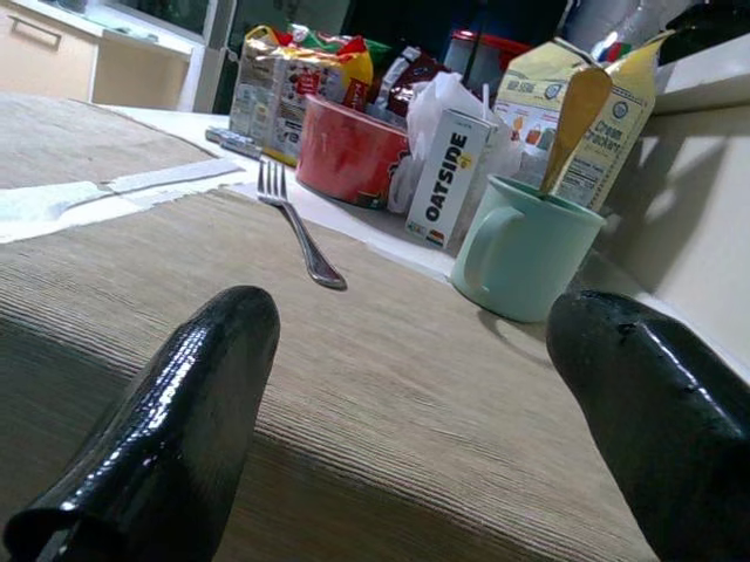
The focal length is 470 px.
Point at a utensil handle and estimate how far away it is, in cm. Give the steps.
Position in the image: (493, 231)
Opposite edges: (469, 283), (508, 207)
Span in the image = √((508 - 469)² + (283 - 207)²) = 85 px
True span ≈ 5.6 cm
Depth = focal length × true span / span in the image = 470 × 5.6 / 85 = 31.0 cm
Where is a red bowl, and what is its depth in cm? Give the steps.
Position in the image: (353, 152)
Opposite edges: (302, 138), (393, 172)
Span in the image = √((393 - 302)² + (172 - 138)²) = 97 px
True span ≈ 10.0 cm
Depth = focal length × true span / span in the image = 470 × 10.0 / 97 = 48.5 cm
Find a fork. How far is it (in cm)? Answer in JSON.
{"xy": [272, 192], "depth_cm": 39.3}
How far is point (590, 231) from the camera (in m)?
0.295
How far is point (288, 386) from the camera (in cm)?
16.4
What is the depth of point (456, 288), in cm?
33.5
